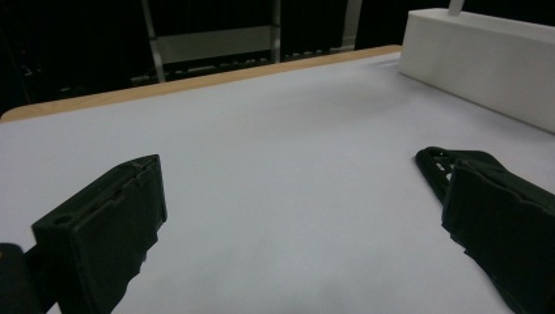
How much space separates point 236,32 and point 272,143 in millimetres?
1620

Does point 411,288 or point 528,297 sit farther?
point 411,288

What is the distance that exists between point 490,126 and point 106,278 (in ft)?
1.38

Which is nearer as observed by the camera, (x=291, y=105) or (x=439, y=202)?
(x=439, y=202)

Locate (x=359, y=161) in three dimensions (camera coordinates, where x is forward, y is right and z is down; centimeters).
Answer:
(28.2, 8.1, 0.4)

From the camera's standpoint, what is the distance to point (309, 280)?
179 mm

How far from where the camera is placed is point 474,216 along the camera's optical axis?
0.08 meters

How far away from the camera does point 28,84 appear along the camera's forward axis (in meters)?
1.18

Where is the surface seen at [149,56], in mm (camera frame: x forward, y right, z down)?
(1634, -737, -581)

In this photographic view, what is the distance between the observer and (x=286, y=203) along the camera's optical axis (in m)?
0.23

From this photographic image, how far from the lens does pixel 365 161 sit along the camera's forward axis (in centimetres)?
28.3

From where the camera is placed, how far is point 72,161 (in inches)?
10.58

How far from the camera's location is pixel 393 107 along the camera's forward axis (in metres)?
0.38

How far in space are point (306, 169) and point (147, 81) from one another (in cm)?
181.1

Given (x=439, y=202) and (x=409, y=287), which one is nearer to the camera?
(x=409, y=287)

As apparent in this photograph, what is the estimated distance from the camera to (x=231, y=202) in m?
0.23

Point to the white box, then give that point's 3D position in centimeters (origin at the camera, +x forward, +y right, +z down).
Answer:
(477,64), at (37.5, 26.6, -12.3)

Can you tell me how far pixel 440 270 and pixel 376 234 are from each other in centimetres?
4.5
